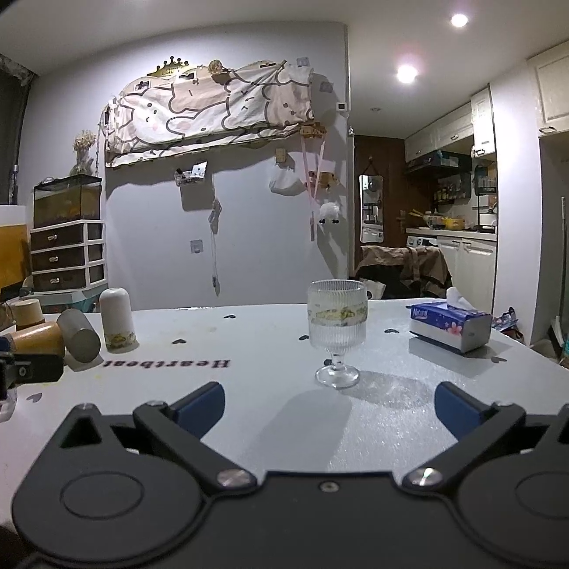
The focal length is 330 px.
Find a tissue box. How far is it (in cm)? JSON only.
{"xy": [460, 331], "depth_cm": 47.4}
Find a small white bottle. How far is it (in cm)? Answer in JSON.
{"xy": [114, 303], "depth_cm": 49.9}
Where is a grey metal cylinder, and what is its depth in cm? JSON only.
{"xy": [83, 342], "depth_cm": 42.1}
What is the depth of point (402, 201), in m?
3.60
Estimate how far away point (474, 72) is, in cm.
157.9
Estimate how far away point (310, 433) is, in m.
0.31
